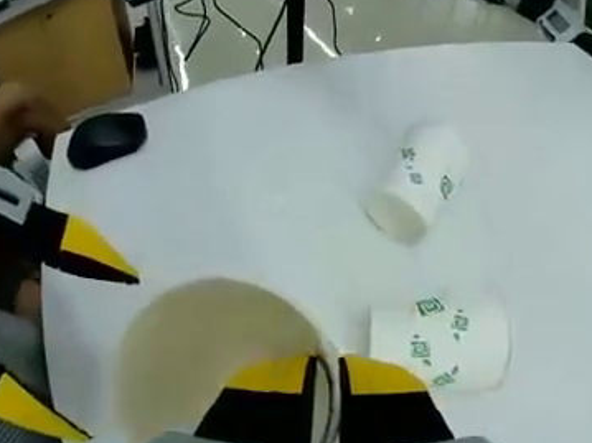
Is a gripper opening of 4 cm too small to fit around the paper cup located at (x=426, y=177)?
Yes
Going by the photo, to move the dark computer mouse located at (x=103, y=139) to where the paper cup located at (x=426, y=177) is, would you go right or left?
right
